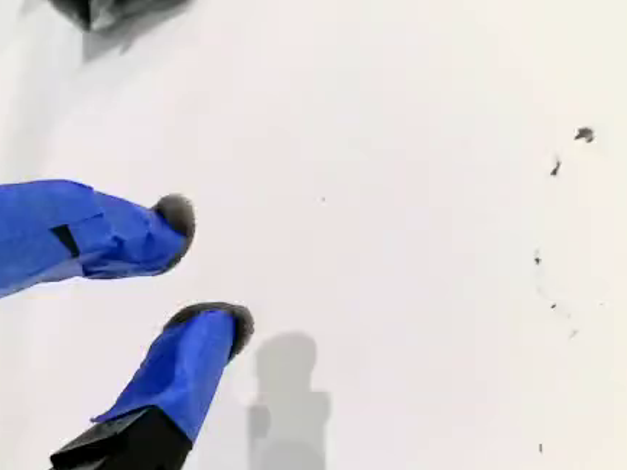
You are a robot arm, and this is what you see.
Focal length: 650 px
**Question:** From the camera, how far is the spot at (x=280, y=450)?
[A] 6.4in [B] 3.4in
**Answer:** [A]

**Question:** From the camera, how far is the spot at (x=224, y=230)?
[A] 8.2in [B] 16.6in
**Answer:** [A]

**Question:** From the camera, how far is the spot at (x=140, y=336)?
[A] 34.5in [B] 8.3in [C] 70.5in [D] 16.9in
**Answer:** [B]

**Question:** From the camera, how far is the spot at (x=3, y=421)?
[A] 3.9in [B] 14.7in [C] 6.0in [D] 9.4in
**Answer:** [D]

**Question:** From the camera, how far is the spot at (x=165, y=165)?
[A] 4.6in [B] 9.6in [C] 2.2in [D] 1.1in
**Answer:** [B]

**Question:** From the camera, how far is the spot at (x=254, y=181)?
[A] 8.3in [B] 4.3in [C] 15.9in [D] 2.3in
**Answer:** [A]

